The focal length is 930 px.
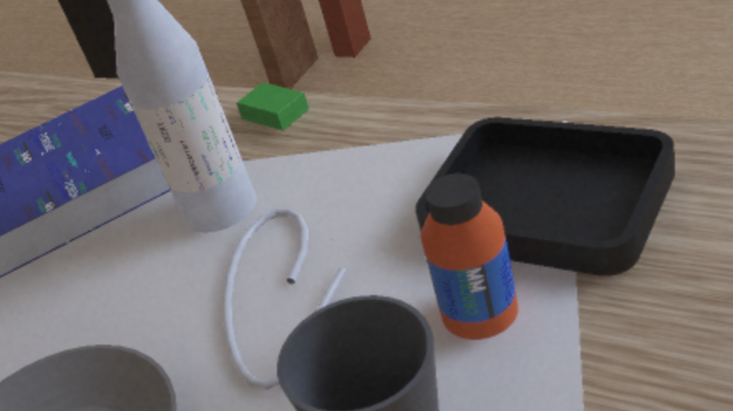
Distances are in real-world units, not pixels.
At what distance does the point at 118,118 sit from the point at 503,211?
368 millimetres

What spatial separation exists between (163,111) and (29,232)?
17.5 centimetres

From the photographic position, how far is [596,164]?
663 mm

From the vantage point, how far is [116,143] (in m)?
0.786

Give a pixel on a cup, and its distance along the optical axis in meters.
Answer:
(360, 373), 0.509 meters

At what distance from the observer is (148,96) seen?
64.0 cm

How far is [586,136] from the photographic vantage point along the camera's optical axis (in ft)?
2.189

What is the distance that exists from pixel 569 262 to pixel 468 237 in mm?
97

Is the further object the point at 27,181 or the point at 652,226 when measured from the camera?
the point at 27,181

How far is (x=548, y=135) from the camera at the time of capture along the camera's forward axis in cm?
68.2

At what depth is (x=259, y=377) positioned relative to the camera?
0.582 metres

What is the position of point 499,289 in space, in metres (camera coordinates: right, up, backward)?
(0.077, -0.049, -0.546)

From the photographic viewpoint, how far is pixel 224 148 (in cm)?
68.5

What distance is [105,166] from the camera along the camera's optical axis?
0.760m

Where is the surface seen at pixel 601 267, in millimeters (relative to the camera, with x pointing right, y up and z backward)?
(143, -38, -578)

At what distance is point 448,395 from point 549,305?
8.8cm
